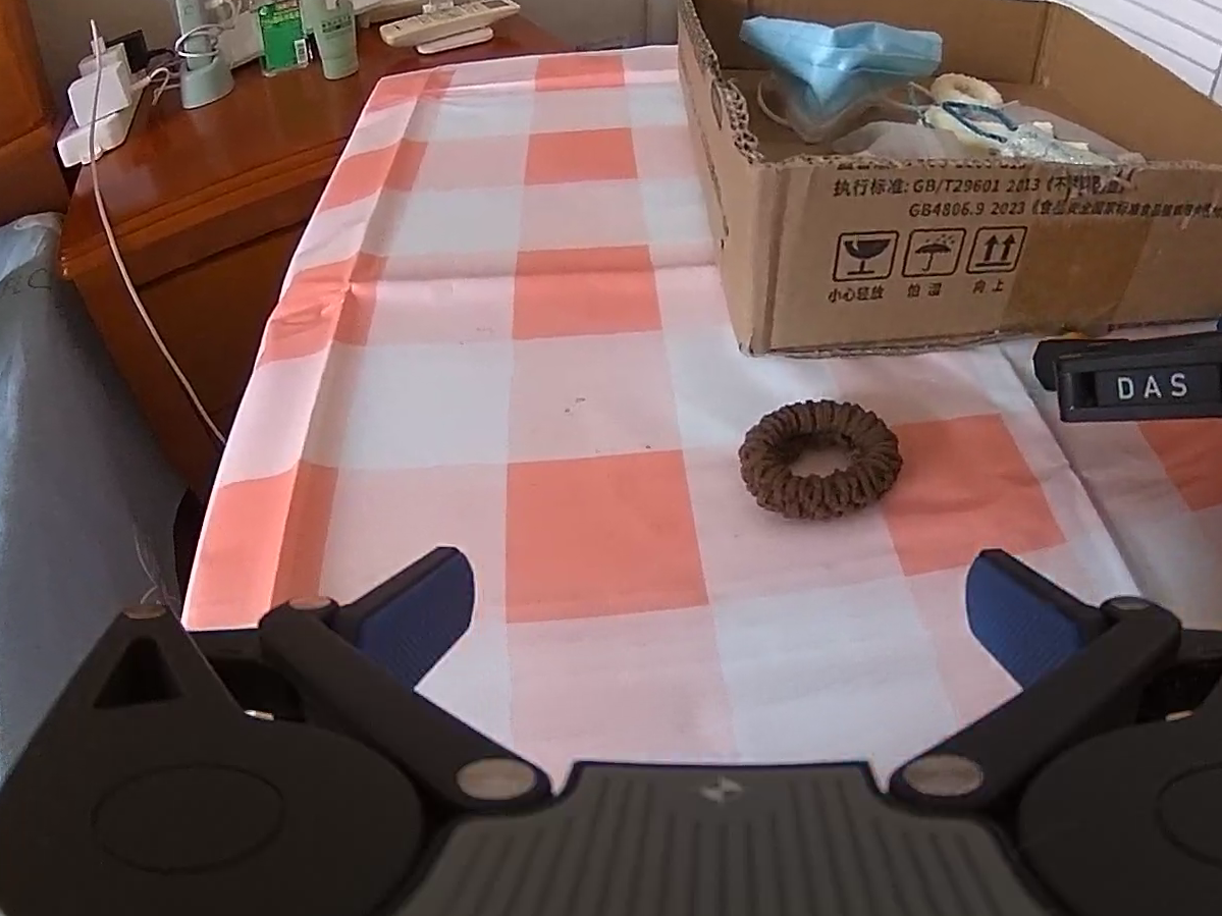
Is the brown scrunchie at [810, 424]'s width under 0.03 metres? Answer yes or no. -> No.
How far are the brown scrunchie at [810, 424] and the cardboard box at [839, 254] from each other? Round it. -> 0.05 metres.
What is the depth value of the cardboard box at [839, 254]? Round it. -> 0.24 metres.
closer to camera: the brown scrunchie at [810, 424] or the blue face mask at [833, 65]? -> The brown scrunchie.
